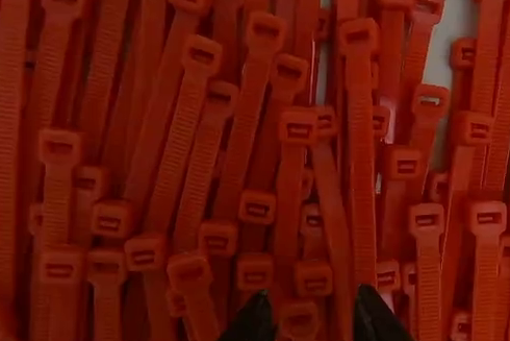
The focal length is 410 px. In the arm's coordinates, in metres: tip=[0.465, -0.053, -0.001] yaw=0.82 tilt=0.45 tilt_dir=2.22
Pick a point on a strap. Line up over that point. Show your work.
Strap: at (107, 268)
Where the gripper would land: (311, 300)
Error right in the picture ~ -0.049 m
Error up in the picture ~ 0.009 m
Picture right, in the arm's axes = (cos(yaw), sin(yaw)) = (cos(0.82), sin(0.82)) = (0.682, 0.731)
Picture up, in the arm's axes = (-sin(yaw), cos(yaw)) = (-0.731, 0.682)
Move = error right * picture right + error up * picture up = -0.049 * (0.682, 0.731) + 0.009 * (-0.731, 0.682) = (-0.040, -0.030) m
Target = tip + move = (0.465, -0.053) + (-0.040, -0.030) = (0.425, -0.083) m
Distance to move = sqrt((-0.040)**2 + (-0.030)**2) = 0.050 m
Lined up before the move (within 0.02 m)? 0.050 >= 0.02, so no
